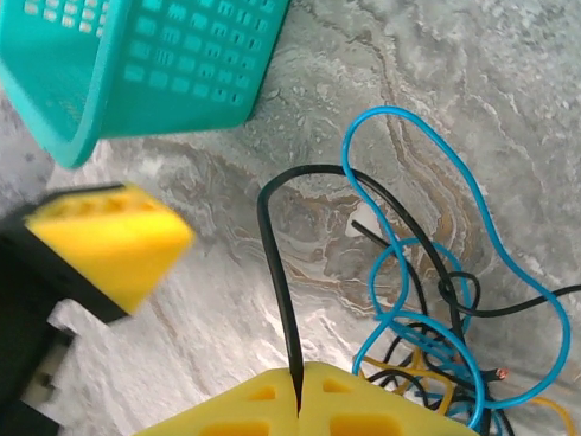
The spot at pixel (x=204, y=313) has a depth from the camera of 30.9 cm.
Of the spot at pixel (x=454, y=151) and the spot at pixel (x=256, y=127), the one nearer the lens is the spot at pixel (x=454, y=151).
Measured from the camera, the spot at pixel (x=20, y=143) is 62.3 cm away.
